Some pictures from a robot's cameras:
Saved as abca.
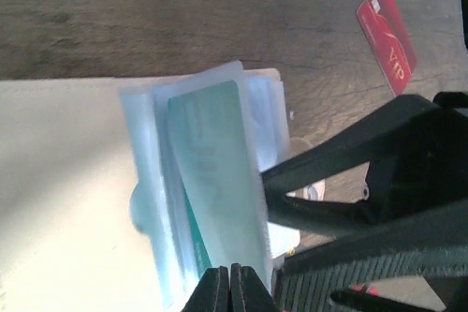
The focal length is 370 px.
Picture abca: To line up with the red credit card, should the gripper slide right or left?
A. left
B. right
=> B
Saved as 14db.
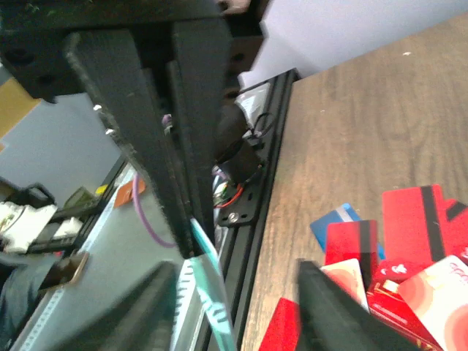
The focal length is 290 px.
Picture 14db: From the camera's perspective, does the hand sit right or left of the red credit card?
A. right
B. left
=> B
